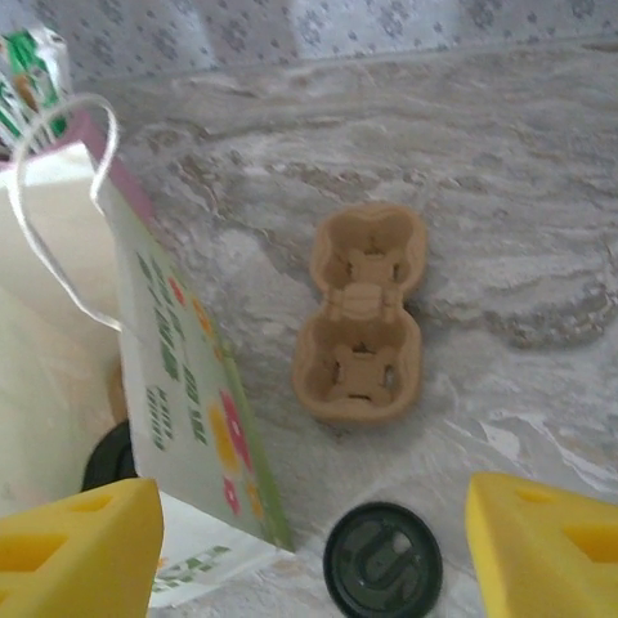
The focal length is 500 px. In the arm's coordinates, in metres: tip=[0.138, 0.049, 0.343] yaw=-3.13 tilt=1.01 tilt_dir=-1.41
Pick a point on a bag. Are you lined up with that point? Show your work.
Bag: at (188, 374)
Where the gripper would land if lowered vertically: (419, 585)
Offset right in the image: about -0.105 m
Offset up in the image: about 0.100 m
Image right, in the arm's axes = (cos(yaw), sin(yaw)) = (cos(-3.13), sin(-3.13)) = (-1.000, -0.012)
Image up, in the arm's axes = (-sin(yaw), cos(yaw)) = (0.012, -1.000)
Move = offset right * image right + offset up * image up = -0.105 * (-1.000, -0.012) + 0.100 * (0.012, -1.000) = (0.106, -0.099) m
Goal = tip + move = (0.138, 0.049) + (0.106, -0.099) = (0.244, -0.050) m
Length of the move = sqrt(0.106^2 + (-0.099)^2) = 0.145 m
Lined up (within 0.02 m)? 0.145 >= 0.02, so no
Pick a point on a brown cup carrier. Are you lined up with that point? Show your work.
Brown cup carrier: at (359, 317)
Where the gripper would land if lowered vertically: (419, 585)
Offset right in the image: about -0.023 m
Offset up in the image: about 0.204 m
Image right, in the arm's axes = (cos(yaw), sin(yaw)) = (cos(-3.13), sin(-3.13)) = (-1.000, -0.012)
Image up, in the arm's axes = (-sin(yaw), cos(yaw)) = (0.012, -1.000)
Move = offset right * image right + offset up * image up = -0.023 * (-1.000, -0.012) + 0.204 * (0.012, -1.000) = (0.025, -0.204) m
Goal = tip + move = (0.138, 0.049) + (0.025, -0.204) = (0.163, -0.155) m
Length of the move = sqrt(0.025^2 + (-0.204)^2) = 0.206 m
Lined up (within 0.02 m)? 0.206 >= 0.02, so no
